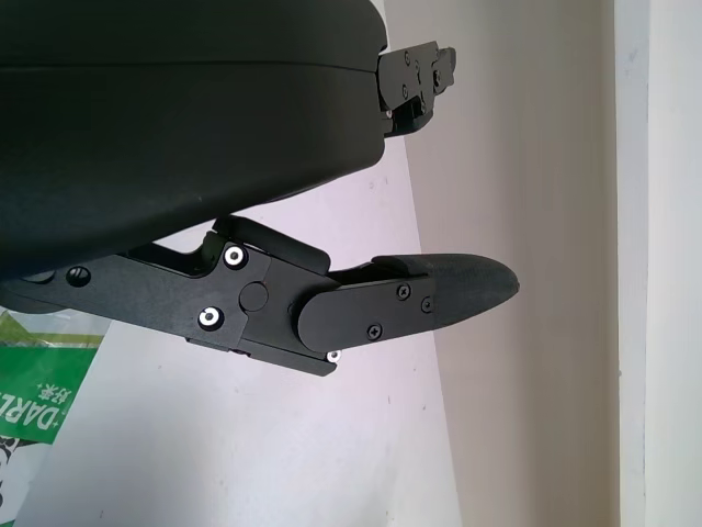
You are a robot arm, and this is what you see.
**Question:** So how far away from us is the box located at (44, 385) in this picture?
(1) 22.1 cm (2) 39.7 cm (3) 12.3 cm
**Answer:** 3

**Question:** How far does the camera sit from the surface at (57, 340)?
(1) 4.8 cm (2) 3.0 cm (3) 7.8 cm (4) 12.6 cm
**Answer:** 4

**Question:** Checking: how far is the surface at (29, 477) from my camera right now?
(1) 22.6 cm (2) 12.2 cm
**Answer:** 2

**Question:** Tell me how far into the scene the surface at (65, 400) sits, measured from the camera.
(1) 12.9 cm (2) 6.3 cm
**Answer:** 1

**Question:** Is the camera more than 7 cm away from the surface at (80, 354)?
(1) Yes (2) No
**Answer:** 1

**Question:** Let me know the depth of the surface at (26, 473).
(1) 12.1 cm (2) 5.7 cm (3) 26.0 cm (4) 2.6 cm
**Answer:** 1

